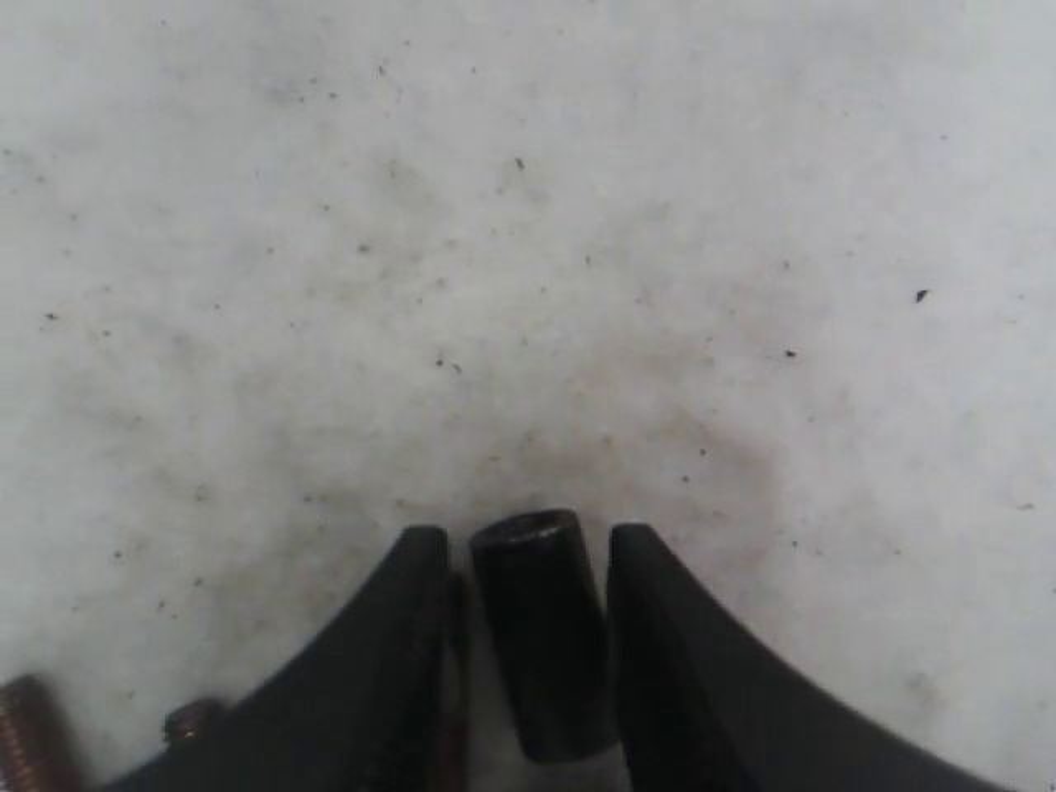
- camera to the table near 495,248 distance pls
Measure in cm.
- 13 centimeters.
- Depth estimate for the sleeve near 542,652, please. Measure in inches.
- 5 inches.
